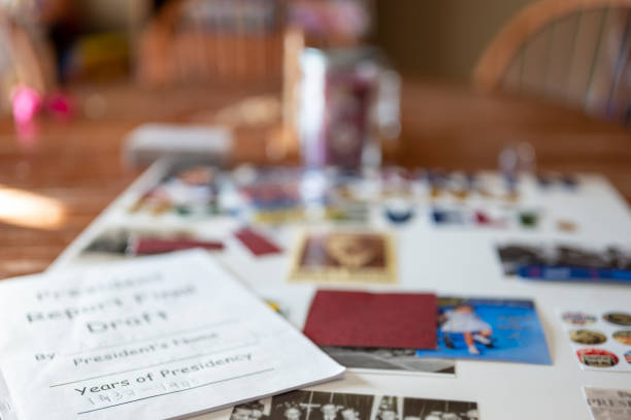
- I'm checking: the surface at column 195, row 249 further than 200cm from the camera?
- no
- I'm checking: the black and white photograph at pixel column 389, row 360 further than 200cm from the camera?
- no
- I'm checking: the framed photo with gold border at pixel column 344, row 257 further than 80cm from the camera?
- yes
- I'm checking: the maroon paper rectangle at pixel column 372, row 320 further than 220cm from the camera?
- no
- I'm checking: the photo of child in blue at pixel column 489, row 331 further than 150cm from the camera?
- no
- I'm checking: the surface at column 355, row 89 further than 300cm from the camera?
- no
